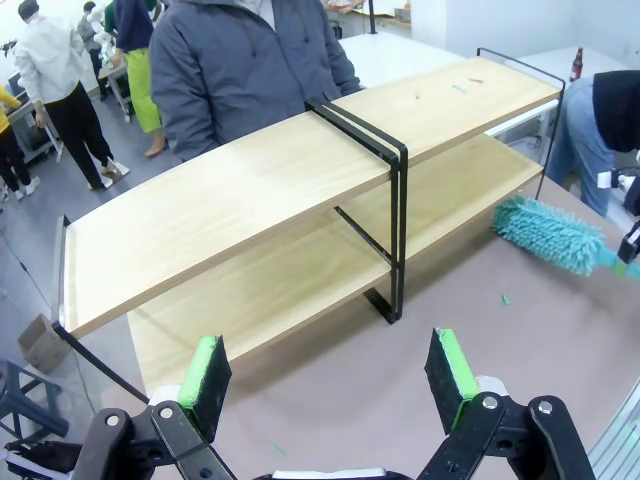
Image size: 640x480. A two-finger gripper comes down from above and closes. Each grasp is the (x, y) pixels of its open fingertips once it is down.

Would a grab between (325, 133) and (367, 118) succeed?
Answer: Yes

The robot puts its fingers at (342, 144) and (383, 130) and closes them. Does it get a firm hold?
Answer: Yes

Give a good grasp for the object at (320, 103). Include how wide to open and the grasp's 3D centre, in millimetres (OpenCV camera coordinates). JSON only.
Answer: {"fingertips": [[343, 148], [380, 125]], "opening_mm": 70, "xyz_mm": [54, -138, 444]}

